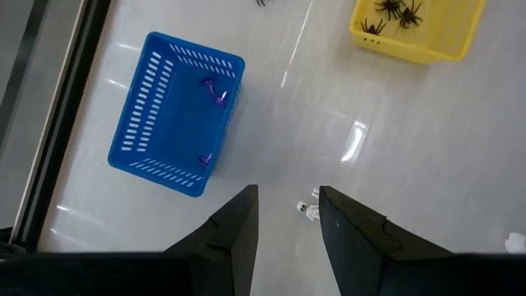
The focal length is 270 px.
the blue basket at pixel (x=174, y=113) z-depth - 33.5 cm
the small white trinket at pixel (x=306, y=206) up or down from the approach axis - down
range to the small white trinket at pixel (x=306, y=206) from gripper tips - 21.3 cm
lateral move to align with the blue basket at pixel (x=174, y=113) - left by 12.6 cm
